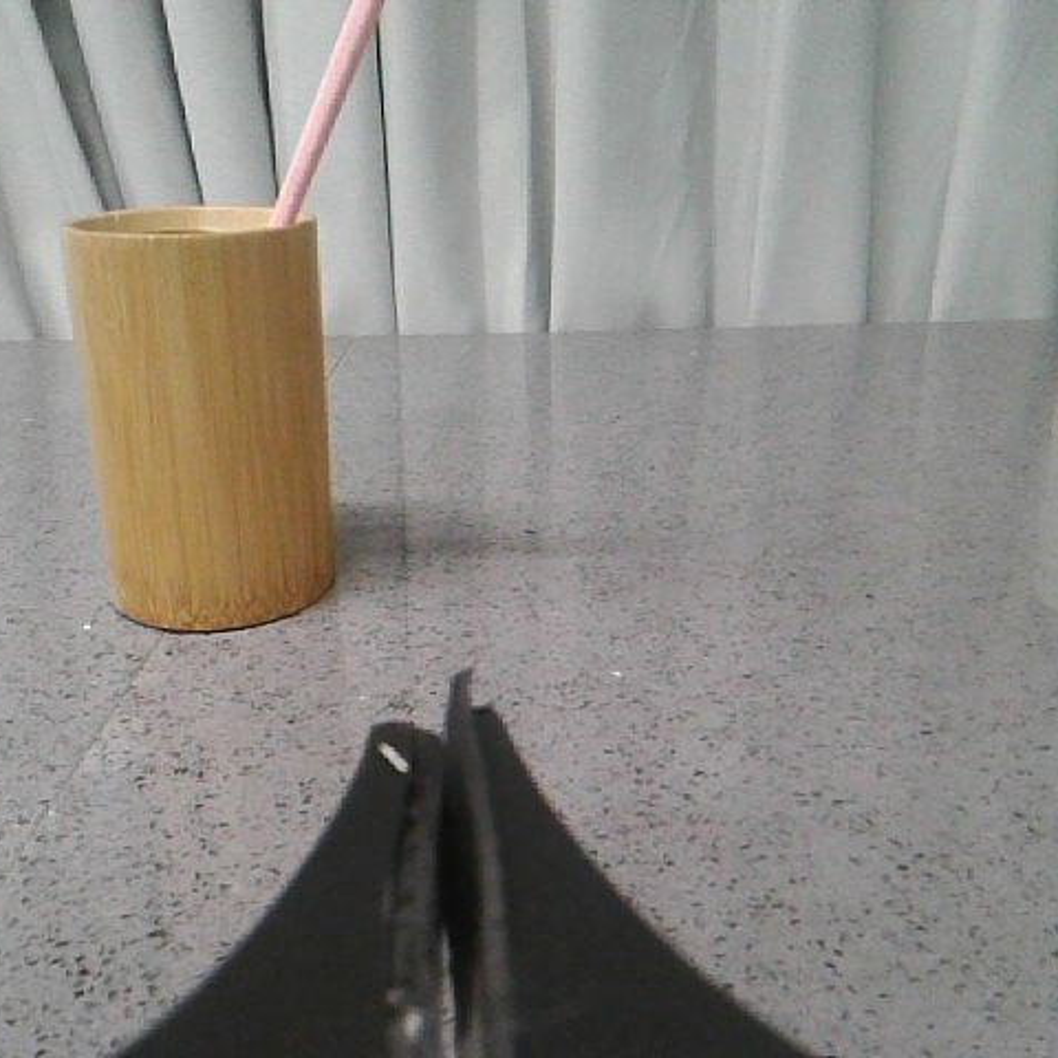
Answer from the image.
1. Report the longest visible dimension of the bamboo cylinder. Report lengths in meters. Round it. Return JSON.
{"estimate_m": 0.15}
2. Taking depth into account, what's the distance between the bamboo cylinder at column 206, row 415 and the chopstick at column 325, row 106? Report lengths in meters. Round it. Return JSON.
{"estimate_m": 0.10}
3. Give your best guess for how wide the bamboo cylinder is. Report lengths in meters. Round it. Return JSON.
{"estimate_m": 0.08}
